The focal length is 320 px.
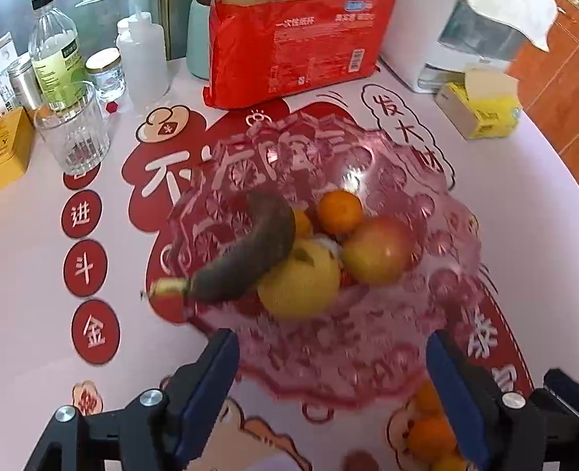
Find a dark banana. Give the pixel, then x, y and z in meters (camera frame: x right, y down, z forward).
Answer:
(246, 253), at (-0.029, 0.012, 0.216)

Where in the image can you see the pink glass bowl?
[414,359]

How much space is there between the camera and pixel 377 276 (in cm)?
27.0

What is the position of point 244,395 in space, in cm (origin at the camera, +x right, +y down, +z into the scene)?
(-4.1, 13.6, 25.2)

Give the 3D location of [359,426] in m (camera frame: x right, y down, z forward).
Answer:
(0.059, 0.171, 0.248)

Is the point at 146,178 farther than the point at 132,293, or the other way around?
the point at 146,178

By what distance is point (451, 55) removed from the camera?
40.2 centimetres

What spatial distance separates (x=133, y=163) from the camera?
0.35 metres

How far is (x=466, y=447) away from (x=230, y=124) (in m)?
0.41

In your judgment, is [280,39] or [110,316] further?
[280,39]

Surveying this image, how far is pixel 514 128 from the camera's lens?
468 millimetres

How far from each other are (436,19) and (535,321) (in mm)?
450

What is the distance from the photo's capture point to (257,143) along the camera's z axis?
30.8 centimetres

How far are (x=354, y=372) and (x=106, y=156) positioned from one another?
1.215 ft

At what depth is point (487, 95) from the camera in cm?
43.3

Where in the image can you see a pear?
(301,281)

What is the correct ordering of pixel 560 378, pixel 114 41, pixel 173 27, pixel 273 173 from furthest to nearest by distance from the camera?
1. pixel 173 27
2. pixel 114 41
3. pixel 273 173
4. pixel 560 378

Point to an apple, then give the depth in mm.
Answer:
(378, 250), 267 mm

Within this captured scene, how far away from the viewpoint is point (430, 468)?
0.750 ft

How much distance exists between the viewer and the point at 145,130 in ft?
1.24

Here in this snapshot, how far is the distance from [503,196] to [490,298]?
184 millimetres
